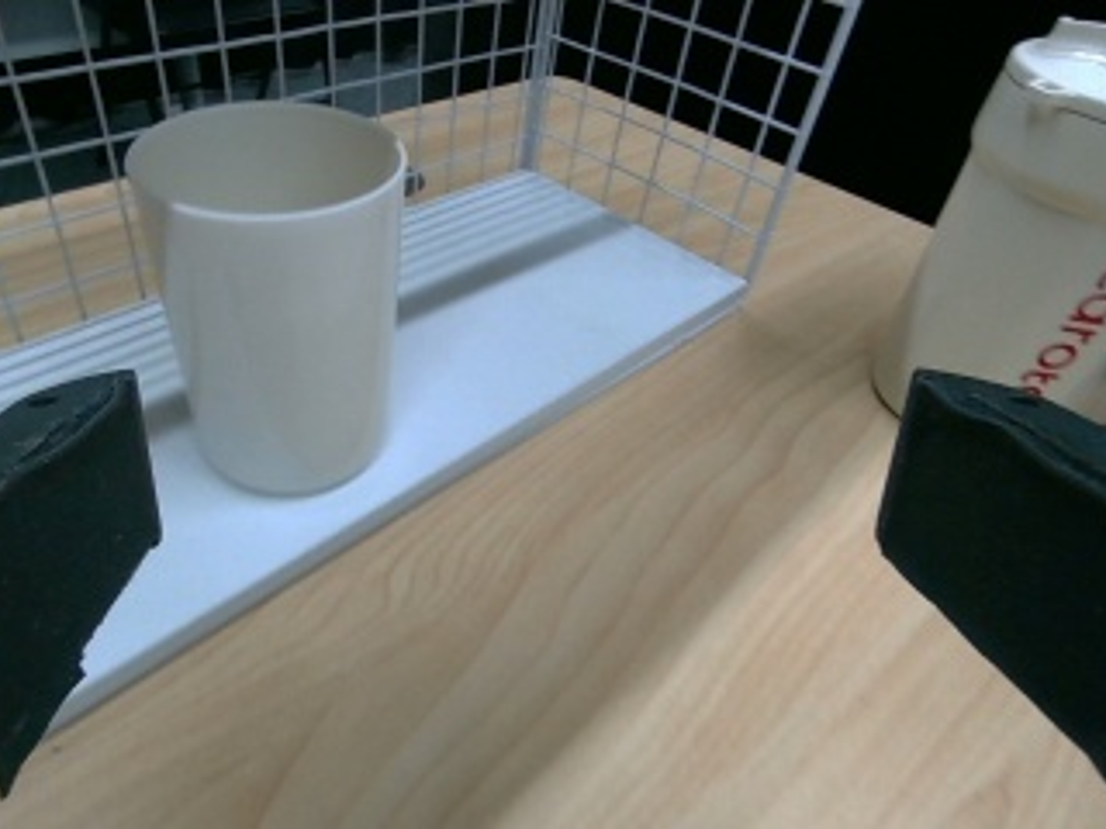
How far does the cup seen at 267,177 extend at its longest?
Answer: ~11.8 centimetres.
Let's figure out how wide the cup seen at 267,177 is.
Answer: ~6.2 centimetres.
